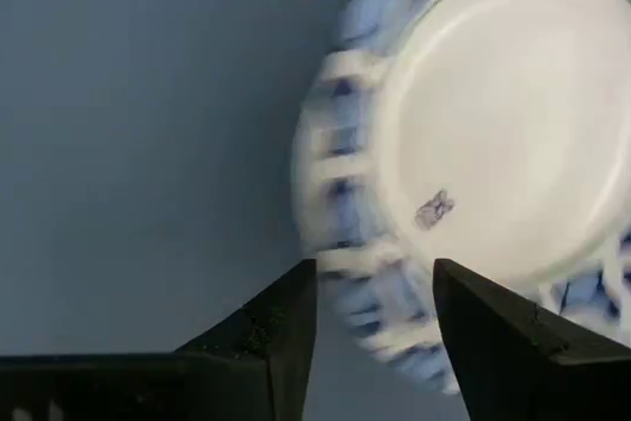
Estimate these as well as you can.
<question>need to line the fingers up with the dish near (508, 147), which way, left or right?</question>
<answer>right</answer>
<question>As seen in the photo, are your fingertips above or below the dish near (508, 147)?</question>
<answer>below</answer>
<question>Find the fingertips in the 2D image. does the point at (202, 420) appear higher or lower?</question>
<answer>lower</answer>
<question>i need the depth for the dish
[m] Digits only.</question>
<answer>0.132</answer>
